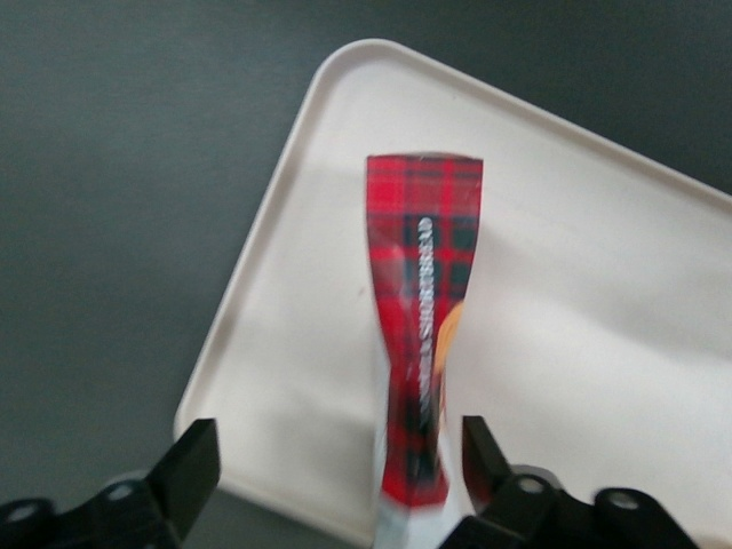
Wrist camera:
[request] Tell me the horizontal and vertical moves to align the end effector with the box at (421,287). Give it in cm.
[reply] 3.0 cm to the right; 5.2 cm up.
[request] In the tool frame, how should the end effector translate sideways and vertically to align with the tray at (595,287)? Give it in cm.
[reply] 14.3 cm to the right; 3.3 cm up.
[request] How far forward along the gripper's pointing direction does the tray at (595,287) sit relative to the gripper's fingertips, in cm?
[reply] Roughly 9.6 cm.
